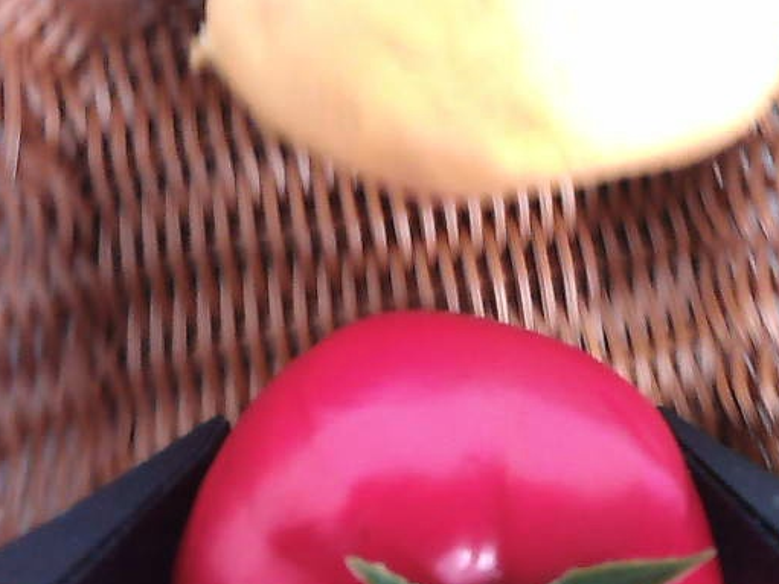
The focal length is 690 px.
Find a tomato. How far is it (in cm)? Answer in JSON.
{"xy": [464, 452], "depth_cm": 7.9}
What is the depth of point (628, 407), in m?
0.091
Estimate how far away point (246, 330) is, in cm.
15.2
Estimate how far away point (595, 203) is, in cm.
15.3
